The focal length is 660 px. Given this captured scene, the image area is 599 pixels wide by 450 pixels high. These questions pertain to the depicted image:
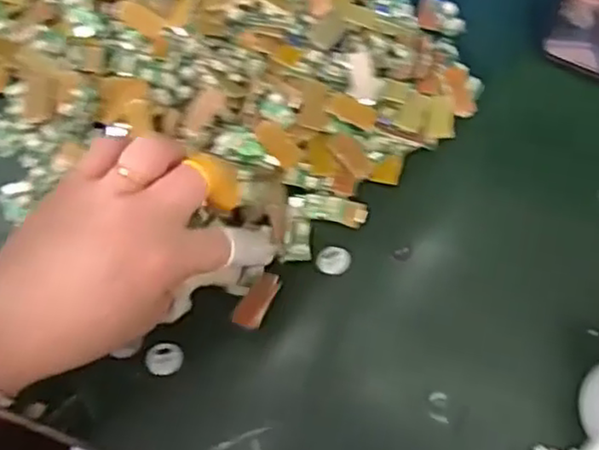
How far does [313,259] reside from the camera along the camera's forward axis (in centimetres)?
39.9

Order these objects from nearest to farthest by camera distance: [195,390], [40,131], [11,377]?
1. [11,377]
2. [195,390]
3. [40,131]

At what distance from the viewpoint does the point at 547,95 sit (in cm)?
41.1

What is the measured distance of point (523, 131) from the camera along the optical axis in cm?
40.6

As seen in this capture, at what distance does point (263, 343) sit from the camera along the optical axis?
1.293 ft

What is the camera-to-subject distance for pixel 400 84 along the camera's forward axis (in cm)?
41.7

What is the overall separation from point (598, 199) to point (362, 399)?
0.190 metres

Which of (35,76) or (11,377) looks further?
(35,76)

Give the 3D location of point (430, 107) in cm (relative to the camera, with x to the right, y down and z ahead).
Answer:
(8.3, -7.5, 41.1)

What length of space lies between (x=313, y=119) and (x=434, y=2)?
12.6cm

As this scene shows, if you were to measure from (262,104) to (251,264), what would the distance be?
0.321ft

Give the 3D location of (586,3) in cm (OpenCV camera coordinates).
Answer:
(18.0, -14.0, 38.6)

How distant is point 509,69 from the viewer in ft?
1.371

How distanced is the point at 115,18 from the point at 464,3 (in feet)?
0.762

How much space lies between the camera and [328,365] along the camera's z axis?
387 millimetres

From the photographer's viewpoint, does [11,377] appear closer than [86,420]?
Yes

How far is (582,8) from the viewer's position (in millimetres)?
392

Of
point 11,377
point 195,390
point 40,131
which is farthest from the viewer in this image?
point 40,131

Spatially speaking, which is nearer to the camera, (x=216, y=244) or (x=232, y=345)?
(x=216, y=244)

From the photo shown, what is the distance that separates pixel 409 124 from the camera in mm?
410

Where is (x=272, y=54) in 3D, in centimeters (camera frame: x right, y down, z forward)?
(-1.7, -10.9, 42.0)

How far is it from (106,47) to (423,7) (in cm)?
20.9

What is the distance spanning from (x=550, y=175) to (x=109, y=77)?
28.2cm
